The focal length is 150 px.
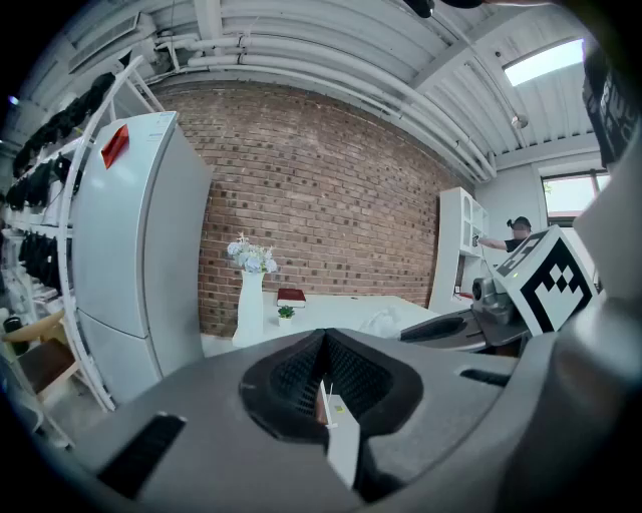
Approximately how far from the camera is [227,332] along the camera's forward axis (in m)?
0.956

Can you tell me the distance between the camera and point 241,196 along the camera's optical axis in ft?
3.082

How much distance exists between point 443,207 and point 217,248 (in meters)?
2.198

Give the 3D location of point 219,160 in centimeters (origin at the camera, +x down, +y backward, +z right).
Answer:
(-68.7, -86.6, -74.9)

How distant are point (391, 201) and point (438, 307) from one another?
3.956 feet

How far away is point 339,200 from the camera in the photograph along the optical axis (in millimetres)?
1149

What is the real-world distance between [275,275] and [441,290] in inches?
64.34

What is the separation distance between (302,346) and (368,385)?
4.2 cm

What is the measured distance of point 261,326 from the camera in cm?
49.9

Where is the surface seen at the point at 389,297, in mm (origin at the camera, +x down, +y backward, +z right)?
(382, -1297, 610)

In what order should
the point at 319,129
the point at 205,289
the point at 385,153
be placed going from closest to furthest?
the point at 205,289 → the point at 319,129 → the point at 385,153

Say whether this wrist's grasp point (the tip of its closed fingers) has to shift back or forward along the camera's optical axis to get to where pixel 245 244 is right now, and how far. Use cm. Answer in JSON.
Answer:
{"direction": "forward", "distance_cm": 35.7}

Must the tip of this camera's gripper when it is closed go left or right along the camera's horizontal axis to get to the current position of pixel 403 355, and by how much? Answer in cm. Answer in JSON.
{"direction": "right", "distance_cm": 3.4}

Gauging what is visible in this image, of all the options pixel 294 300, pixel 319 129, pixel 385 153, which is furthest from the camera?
pixel 385 153

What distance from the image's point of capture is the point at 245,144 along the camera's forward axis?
0.908 m

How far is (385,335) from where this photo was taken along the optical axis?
142mm

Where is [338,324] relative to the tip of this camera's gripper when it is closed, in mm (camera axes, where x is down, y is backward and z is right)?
(281, -587, 68)

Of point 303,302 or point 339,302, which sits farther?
point 339,302

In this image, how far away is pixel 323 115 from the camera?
3.478 feet

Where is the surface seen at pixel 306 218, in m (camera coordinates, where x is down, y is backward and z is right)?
(-0.267, -1.083, -0.120)

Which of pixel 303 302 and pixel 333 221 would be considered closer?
pixel 303 302

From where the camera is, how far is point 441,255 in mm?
1397

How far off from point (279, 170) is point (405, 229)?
124.3 cm

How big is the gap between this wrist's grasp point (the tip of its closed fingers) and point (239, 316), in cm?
50.0

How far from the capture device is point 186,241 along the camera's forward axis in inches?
25.65

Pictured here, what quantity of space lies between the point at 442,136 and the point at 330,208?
1823 millimetres

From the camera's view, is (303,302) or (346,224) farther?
(346,224)
